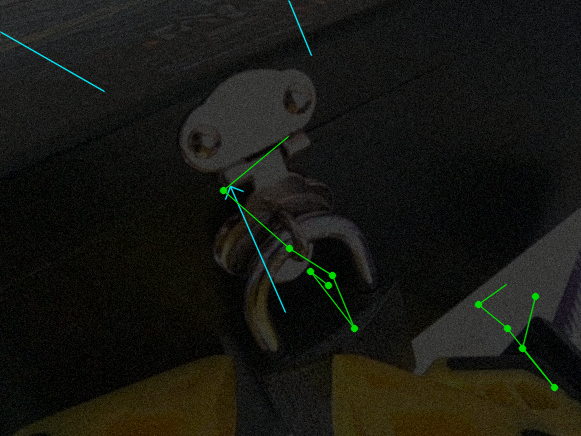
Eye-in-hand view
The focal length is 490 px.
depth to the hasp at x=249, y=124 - 7 centimetres
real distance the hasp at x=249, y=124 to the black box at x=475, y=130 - 6 centimetres
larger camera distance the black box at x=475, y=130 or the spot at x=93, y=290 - The black box at x=475, y=130
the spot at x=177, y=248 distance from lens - 7 centimetres
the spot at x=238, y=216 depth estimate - 8 centimetres
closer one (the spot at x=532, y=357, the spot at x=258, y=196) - The spot at x=258, y=196
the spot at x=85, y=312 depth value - 7 centimetres
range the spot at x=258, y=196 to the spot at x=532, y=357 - 13 centimetres
